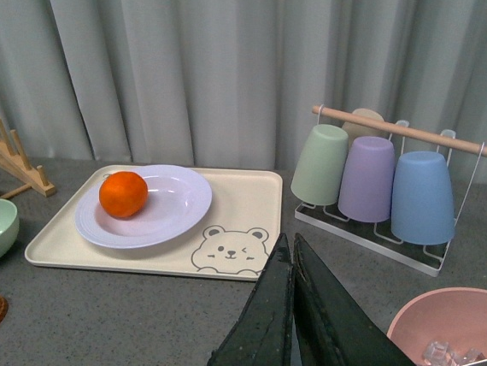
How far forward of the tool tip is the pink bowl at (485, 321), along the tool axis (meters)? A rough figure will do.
around 0.14 meters
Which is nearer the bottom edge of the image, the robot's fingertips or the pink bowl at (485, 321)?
the pink bowl at (485, 321)
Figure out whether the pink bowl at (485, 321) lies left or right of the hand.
right
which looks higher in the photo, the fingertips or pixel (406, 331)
the fingertips
